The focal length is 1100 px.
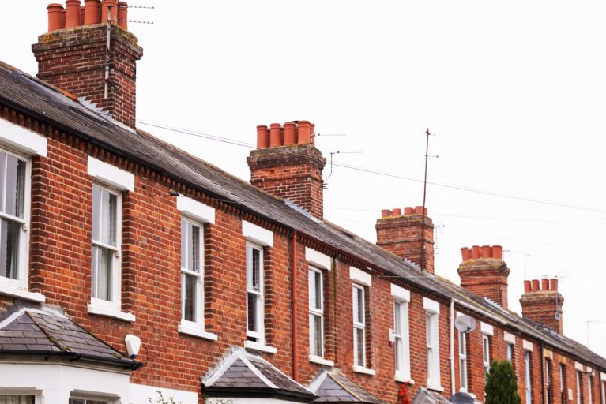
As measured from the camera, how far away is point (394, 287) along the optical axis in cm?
2503

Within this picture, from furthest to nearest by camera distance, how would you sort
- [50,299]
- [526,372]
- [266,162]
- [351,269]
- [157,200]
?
[526,372], [266,162], [351,269], [157,200], [50,299]

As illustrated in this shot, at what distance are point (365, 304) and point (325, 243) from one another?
2.86m

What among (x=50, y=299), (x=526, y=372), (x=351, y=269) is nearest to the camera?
(x=50, y=299)

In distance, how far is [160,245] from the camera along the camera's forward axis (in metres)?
16.4

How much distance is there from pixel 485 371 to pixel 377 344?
807 cm

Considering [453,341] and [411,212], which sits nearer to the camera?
[453,341]

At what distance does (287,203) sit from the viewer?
1046 inches

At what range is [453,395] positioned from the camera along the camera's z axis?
2821cm

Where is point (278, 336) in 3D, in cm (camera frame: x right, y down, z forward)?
(-44, 239, 1948)

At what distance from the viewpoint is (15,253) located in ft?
44.6

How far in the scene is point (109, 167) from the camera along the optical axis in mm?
15434

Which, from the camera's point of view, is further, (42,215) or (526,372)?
(526,372)

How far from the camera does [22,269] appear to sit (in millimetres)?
13569

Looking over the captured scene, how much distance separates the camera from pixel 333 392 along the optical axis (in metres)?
20.3

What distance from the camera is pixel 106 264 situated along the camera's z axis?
50.7ft

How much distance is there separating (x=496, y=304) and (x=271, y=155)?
16.5 meters

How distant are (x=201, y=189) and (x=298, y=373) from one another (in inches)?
178

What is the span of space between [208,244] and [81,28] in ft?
16.5

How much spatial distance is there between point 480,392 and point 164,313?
53.6 ft

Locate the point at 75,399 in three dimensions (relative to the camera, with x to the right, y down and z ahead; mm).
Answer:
(-2723, 2369, 13148)

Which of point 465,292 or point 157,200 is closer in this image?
point 157,200

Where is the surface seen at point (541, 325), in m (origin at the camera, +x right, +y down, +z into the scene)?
(10.26, 5.32, 47.00)
